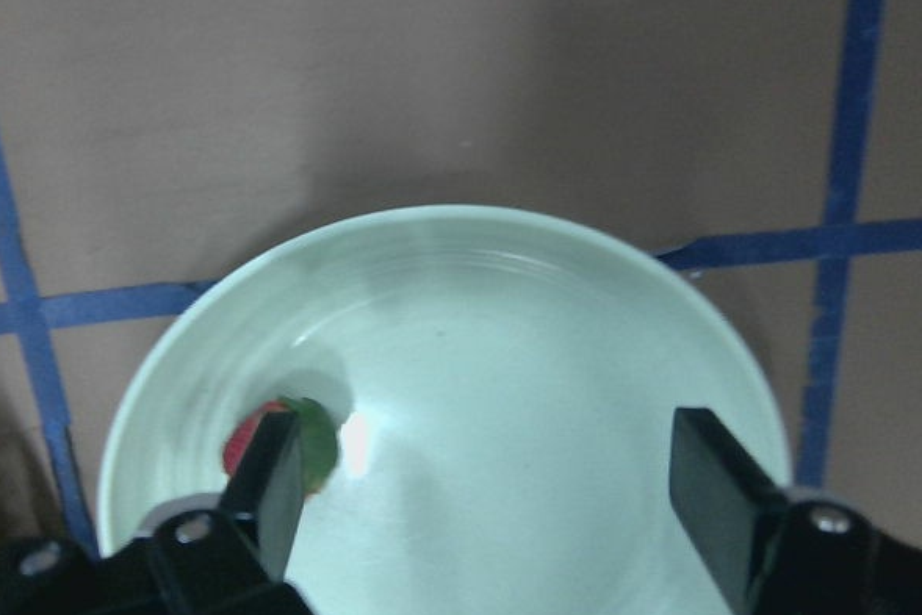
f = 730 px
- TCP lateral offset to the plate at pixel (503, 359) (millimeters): 8 right
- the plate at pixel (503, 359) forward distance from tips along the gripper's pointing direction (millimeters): 57
